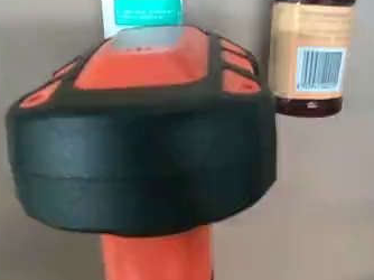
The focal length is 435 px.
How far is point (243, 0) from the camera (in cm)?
25.3
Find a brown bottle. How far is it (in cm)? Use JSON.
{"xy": [314, 41], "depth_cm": 22.2}
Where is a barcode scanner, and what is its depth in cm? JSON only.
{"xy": [143, 148], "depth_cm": 7.5}
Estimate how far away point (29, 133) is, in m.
0.080
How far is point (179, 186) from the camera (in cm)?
7.8
